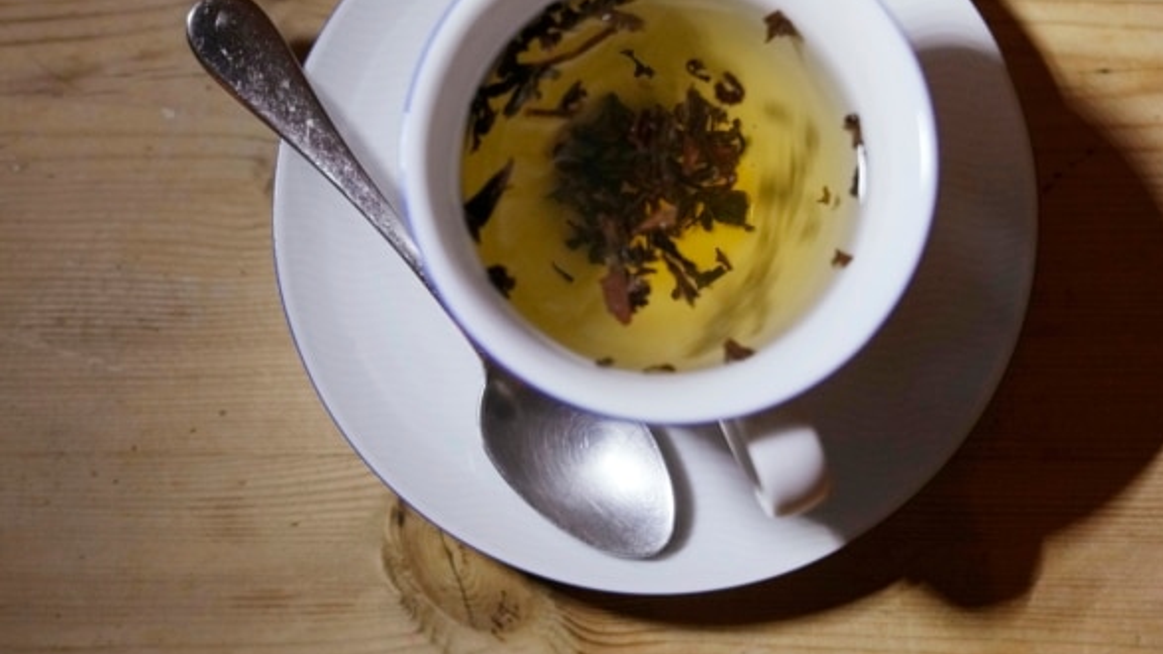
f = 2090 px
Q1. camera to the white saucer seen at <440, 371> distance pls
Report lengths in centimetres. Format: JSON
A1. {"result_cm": 40.1}

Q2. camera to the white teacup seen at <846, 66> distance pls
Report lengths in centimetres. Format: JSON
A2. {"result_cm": 36.4}

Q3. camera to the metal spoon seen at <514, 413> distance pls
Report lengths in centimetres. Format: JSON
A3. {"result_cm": 40.1}

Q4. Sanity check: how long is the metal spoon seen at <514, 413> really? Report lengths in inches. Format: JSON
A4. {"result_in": 5.4}

